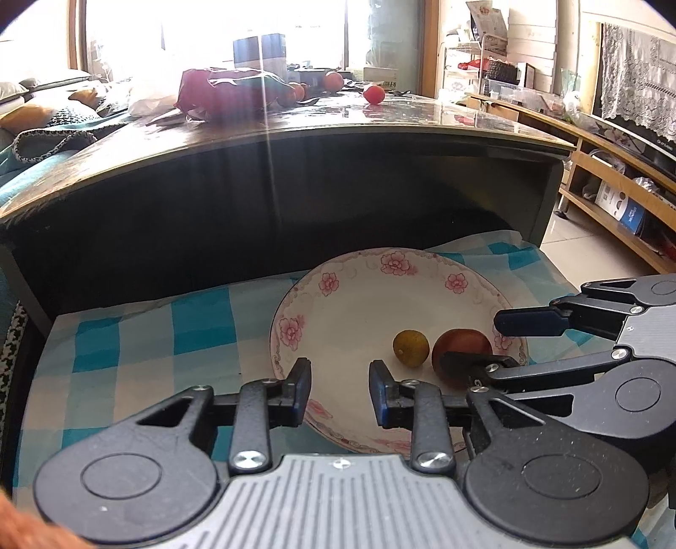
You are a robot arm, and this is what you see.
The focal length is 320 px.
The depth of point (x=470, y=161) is 10.1 inches.
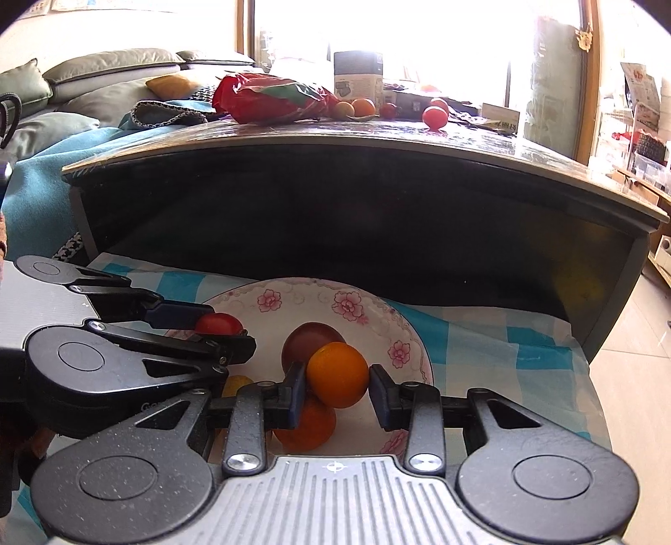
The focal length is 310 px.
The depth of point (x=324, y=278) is 10.2 inches.
